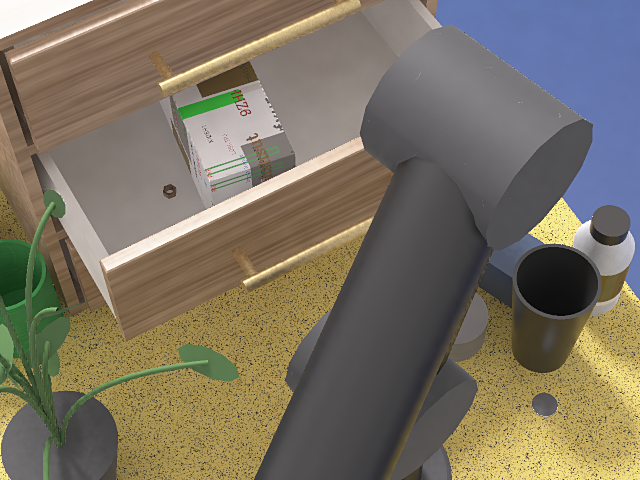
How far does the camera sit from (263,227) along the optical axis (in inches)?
36.82

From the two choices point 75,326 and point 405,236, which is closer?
point 405,236

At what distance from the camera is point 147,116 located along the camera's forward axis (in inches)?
42.04

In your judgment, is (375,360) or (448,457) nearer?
(375,360)

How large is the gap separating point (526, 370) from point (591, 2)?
57.14 inches

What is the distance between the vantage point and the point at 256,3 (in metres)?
0.914

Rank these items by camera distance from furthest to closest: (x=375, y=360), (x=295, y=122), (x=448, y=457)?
(x=295, y=122) → (x=448, y=457) → (x=375, y=360)

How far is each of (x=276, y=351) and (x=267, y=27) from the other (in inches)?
11.21

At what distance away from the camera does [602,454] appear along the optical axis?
3.374 feet

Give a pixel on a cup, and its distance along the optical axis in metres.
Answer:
[551, 292], 1.056 metres

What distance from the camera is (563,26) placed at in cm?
234.7

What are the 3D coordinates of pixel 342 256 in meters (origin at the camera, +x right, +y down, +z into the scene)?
(0.020, 0.014, 1.135)

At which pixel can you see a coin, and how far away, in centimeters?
[544, 405], 105.0 centimeters

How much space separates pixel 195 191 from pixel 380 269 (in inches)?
14.55

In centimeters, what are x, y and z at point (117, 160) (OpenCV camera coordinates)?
(-16.2, -6.3, 104.3)

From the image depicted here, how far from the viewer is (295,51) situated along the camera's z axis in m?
1.104

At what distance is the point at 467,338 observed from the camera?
1.053 m

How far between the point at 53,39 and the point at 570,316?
426 millimetres

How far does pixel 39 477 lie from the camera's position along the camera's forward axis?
943 millimetres
